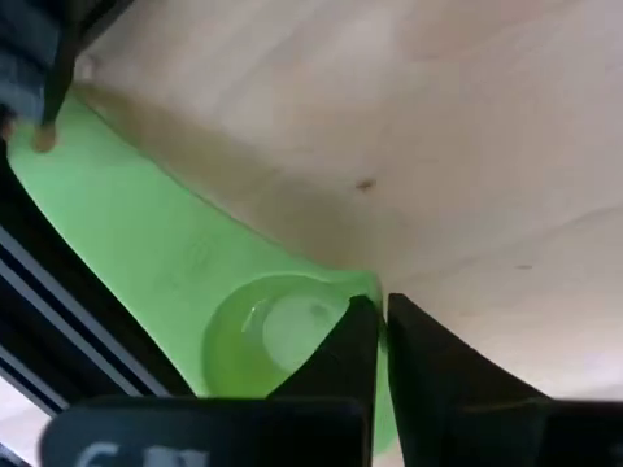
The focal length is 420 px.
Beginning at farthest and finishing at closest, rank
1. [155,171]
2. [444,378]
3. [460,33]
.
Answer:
[155,171], [460,33], [444,378]

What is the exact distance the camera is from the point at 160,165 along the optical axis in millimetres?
126

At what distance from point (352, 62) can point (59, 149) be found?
8.7 cm

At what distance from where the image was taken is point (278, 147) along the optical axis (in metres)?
0.112

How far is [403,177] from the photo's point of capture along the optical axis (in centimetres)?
10.7

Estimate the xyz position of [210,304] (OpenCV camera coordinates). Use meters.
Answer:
(-0.031, 0.022, 0.134)

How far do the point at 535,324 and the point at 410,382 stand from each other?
0.062 metres

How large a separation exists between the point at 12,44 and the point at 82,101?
0.032 meters

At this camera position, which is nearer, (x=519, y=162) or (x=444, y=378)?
(x=444, y=378)

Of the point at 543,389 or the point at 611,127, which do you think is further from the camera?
the point at 543,389

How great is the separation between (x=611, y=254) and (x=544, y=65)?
5.2 cm

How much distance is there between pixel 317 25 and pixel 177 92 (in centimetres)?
4.2

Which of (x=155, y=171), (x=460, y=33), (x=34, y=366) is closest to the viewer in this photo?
(x=460, y=33)

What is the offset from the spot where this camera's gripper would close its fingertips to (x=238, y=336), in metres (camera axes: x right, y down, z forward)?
(-0.041, 0.013, 0.030)

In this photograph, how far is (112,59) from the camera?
0.374 feet

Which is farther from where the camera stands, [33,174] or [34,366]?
[34,366]

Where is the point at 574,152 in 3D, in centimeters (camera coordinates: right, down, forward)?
(6.0, -1.9, 9.3)

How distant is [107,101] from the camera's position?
0.120m

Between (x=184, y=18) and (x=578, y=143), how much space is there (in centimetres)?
9.7

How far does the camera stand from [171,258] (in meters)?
0.131

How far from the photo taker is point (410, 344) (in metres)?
0.076

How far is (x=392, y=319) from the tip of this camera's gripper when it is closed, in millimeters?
19

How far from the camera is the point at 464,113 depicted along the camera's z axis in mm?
95

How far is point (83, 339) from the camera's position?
14.4cm

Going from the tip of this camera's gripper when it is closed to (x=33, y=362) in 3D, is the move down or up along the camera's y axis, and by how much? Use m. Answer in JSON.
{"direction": "down", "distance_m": 0.027}

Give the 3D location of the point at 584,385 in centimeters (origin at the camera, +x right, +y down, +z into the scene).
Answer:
(8.5, 4.7, 12.4)

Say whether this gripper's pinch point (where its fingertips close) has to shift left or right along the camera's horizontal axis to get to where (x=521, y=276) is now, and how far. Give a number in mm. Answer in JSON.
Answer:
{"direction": "right", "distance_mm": 40}
